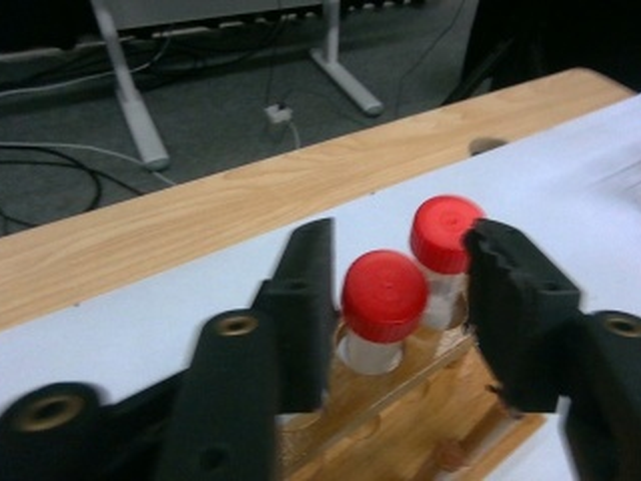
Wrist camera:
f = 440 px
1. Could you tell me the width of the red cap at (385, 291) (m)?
0.019
